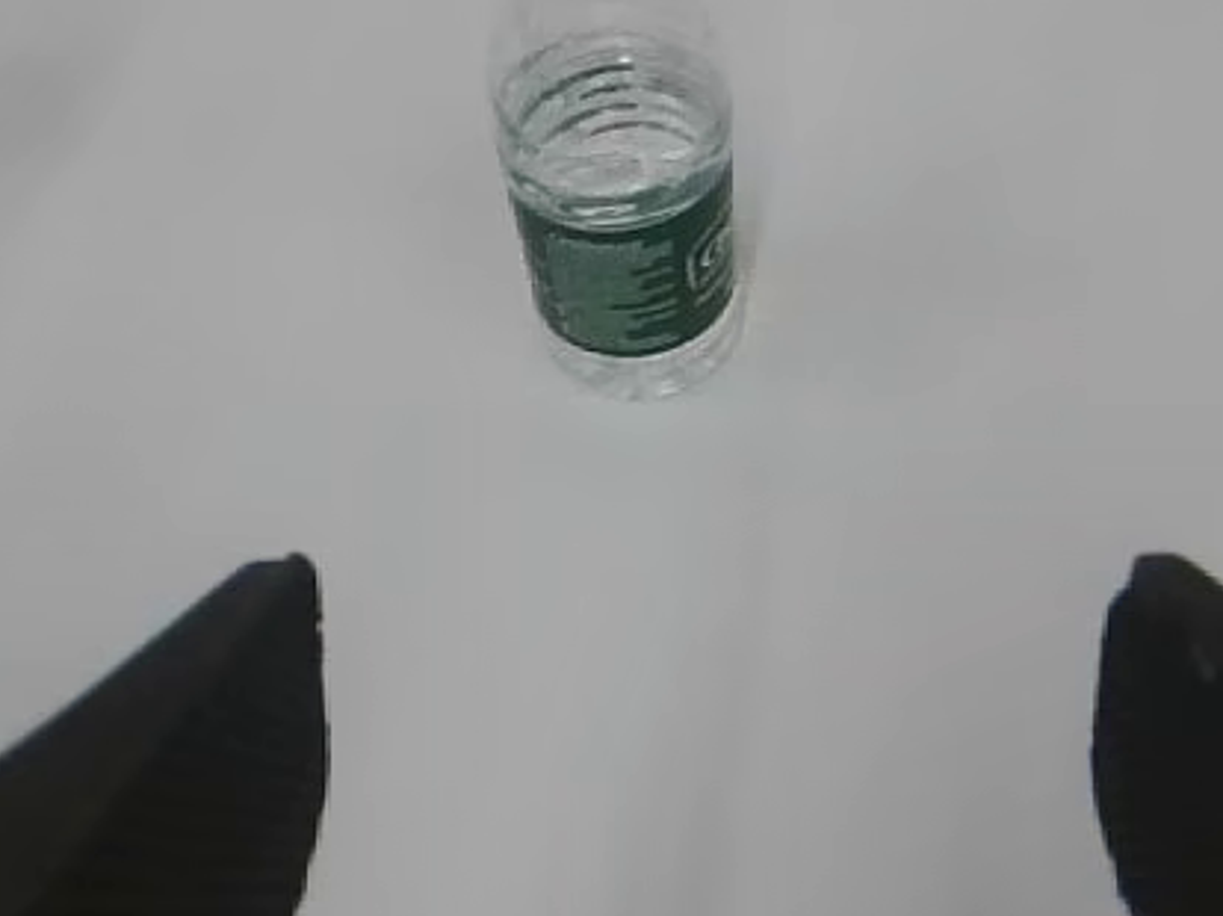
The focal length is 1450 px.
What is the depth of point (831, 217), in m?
0.462
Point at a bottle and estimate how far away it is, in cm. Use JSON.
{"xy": [615, 116], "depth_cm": 34.6}
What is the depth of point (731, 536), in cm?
38.9
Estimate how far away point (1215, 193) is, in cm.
46.1
